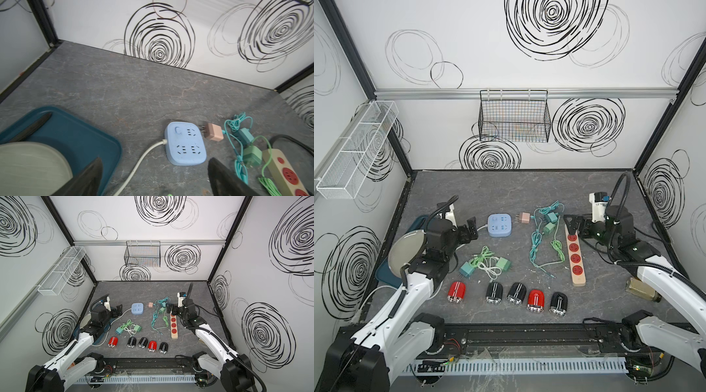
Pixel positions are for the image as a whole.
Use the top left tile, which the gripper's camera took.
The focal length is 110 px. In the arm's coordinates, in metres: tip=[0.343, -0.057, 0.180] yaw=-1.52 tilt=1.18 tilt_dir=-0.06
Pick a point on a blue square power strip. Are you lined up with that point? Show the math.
Blue square power strip: at (184, 144)
Spot straight below the gripper: (133, 181)
Offset right in the image ≈ 0.113 m
Offset up in the image ≈ 0.071 m
Image right, in the arm's axes = (cos(yaw), sin(yaw)) = (cos(-1.52), sin(-1.52)) = (0.051, -0.999)
Image up, in the arm's axes = (-sin(yaw), cos(yaw)) = (0.999, 0.051)
Move = offset right × image right + offset up × image up = 0.113 × (0.051, -0.999) + 0.071 × (0.999, 0.051) = (0.077, -0.109) m
Goal = tip + move = (0.343, -0.057) + (0.077, -0.109) = (0.420, -0.166) m
Distance to move = √(0.077² + (-0.109)²) = 0.133 m
Lined up (within 0.02 m)? 0.133 ≥ 0.02, so no
